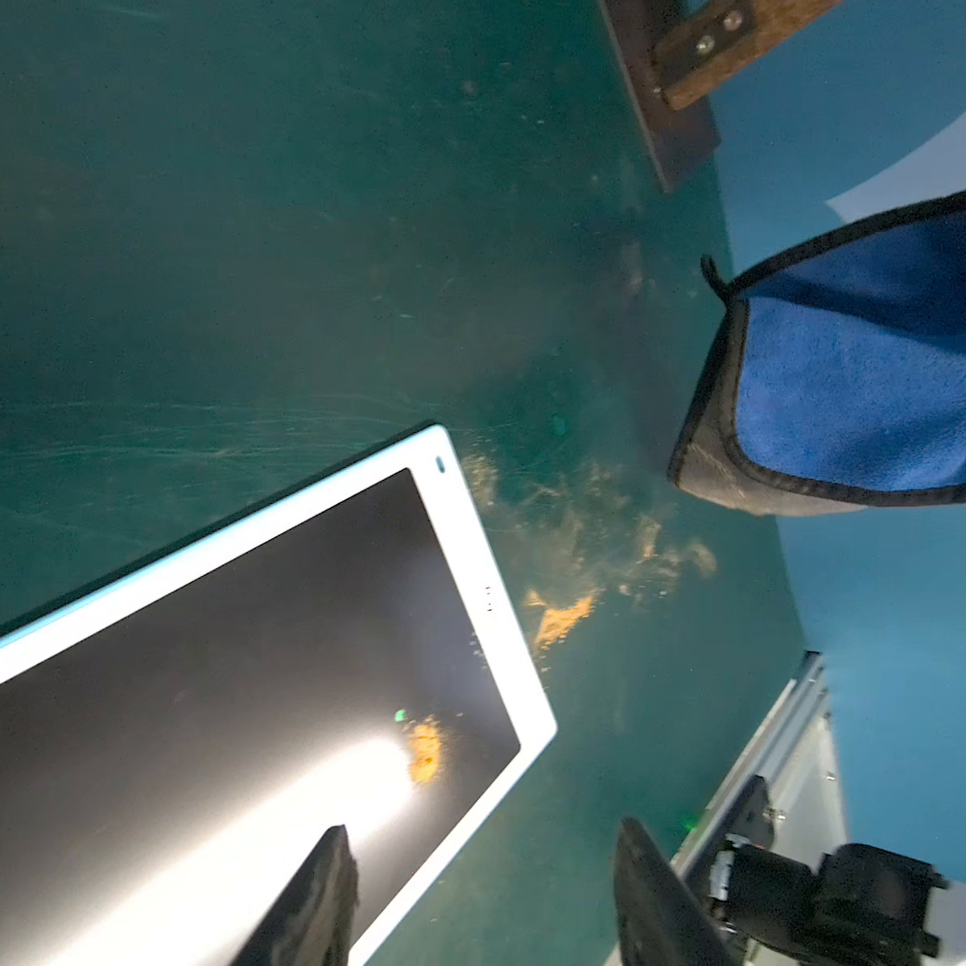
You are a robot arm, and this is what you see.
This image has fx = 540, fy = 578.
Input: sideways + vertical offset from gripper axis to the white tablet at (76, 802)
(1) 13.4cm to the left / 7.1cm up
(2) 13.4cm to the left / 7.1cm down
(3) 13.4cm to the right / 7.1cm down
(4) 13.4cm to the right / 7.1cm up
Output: 2
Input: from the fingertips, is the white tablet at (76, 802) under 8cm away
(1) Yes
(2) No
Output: 2
